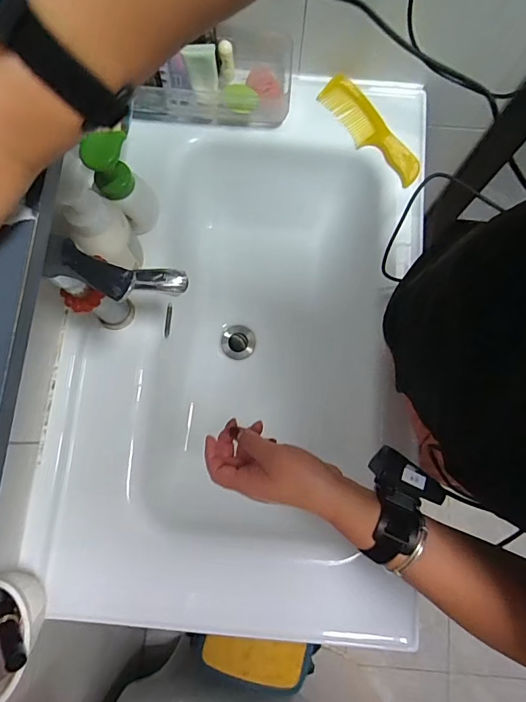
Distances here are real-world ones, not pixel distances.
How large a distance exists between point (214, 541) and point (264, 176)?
570mm

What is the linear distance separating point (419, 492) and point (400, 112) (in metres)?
0.59

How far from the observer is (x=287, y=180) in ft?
2.39

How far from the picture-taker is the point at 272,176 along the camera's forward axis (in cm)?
72.4

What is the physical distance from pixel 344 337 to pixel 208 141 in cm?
38.6

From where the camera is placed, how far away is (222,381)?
0.74 metres

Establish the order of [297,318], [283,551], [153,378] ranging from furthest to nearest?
[297,318] → [153,378] → [283,551]

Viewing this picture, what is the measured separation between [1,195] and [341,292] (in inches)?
22.94

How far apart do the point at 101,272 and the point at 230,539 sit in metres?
0.40

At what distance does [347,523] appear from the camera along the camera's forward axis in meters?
0.39

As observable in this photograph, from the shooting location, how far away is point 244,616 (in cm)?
55.4

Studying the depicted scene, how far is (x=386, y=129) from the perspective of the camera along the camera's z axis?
26.81 inches

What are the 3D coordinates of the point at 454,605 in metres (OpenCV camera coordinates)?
(0.168, 0.223, 0.383)

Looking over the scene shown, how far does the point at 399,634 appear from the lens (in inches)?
21.33

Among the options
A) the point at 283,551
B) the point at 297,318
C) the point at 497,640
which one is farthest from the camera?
the point at 297,318

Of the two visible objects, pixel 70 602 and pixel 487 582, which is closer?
pixel 487 582

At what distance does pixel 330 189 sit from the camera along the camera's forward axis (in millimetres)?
723

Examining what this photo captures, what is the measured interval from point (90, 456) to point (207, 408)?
19.3 centimetres

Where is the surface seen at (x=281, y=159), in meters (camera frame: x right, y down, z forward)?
(0.030, -0.312, 0.713)

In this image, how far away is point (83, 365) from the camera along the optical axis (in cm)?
61.1

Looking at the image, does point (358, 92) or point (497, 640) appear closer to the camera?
point (497, 640)

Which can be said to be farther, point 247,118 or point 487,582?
point 247,118

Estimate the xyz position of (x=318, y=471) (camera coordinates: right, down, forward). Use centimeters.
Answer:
(5.0, 10.9, 39.6)
